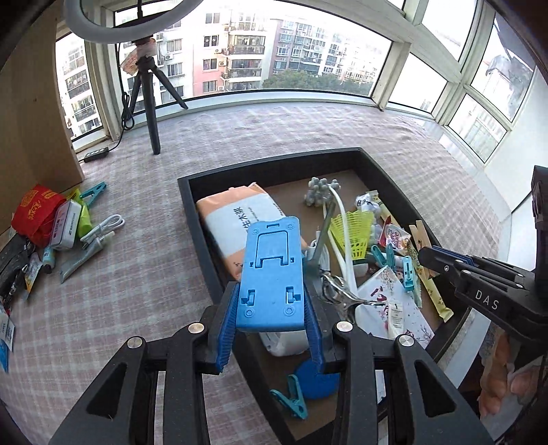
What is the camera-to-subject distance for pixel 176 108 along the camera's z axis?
0.402m

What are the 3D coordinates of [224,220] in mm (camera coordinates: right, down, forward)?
(-48, -12, 214)

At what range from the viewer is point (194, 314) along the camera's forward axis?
205 mm

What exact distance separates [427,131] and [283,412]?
109.3cm

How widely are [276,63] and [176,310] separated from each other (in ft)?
1.956

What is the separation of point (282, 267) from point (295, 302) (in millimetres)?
22

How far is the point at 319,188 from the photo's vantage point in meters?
0.275

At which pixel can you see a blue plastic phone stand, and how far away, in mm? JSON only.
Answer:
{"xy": [272, 273], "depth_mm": 115}

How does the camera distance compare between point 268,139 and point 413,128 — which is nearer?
point 268,139

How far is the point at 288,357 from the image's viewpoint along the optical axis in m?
0.192

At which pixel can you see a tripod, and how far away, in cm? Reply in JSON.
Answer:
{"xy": [150, 102], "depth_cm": 27.2}

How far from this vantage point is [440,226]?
0.341 meters

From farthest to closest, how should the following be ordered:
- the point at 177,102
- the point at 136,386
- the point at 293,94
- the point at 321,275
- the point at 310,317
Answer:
1. the point at 293,94
2. the point at 177,102
3. the point at 321,275
4. the point at 310,317
5. the point at 136,386

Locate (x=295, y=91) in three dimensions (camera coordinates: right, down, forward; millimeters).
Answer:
(75, -422, 528)

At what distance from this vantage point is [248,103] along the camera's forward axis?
1.536 ft

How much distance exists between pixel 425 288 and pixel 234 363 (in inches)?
11.52

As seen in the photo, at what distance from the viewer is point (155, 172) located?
0.306 metres

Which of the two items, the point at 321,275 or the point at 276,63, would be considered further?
the point at 276,63

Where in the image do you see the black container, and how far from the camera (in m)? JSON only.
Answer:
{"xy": [191, 219], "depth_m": 0.212}

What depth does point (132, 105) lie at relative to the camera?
0.315m

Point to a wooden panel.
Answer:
[30,120]
